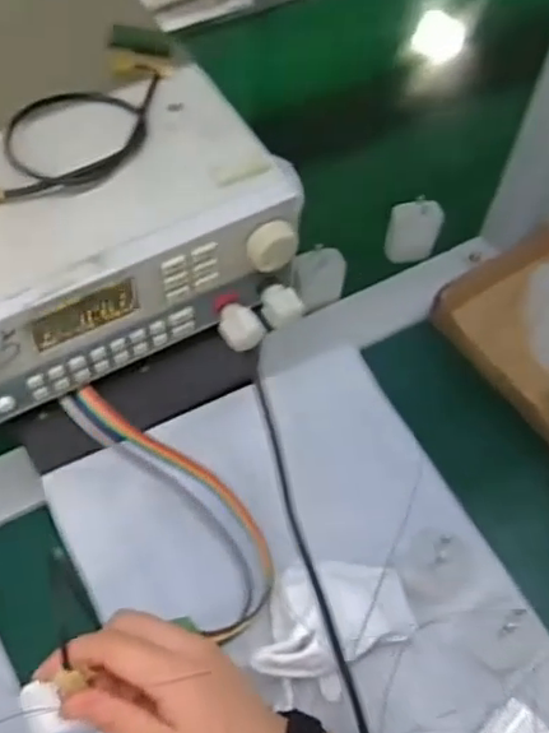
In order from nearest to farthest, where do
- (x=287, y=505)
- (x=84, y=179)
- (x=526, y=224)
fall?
(x=84, y=179) < (x=287, y=505) < (x=526, y=224)

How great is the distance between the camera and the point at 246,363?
500 millimetres

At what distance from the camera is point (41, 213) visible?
16.29 inches

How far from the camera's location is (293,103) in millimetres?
1098

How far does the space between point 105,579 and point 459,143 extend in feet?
2.960

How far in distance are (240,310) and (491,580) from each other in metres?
0.251

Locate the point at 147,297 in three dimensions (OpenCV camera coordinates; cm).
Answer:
(-7.3, -3.9, 43.2)

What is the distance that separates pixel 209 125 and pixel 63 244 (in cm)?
12.5

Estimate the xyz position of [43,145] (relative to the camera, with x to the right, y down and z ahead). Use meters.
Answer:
(-0.130, -0.124, 0.430)

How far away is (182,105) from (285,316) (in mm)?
146

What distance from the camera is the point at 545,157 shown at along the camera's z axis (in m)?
0.598

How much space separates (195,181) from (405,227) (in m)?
0.278

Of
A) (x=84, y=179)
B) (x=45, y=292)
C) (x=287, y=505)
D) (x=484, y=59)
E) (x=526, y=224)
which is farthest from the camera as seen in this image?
(x=484, y=59)

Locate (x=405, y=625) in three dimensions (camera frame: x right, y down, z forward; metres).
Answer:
(0.085, 0.169, 0.485)

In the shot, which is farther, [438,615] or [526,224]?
[526,224]

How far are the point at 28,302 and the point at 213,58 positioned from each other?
809mm

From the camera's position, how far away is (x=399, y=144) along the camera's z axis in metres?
1.078

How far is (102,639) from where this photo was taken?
38.6cm

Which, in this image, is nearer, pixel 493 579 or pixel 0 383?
pixel 0 383

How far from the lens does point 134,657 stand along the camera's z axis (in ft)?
1.268

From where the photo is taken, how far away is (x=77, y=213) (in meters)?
0.415

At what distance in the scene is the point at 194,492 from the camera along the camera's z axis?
1.649ft

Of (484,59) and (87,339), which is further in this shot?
(484,59)
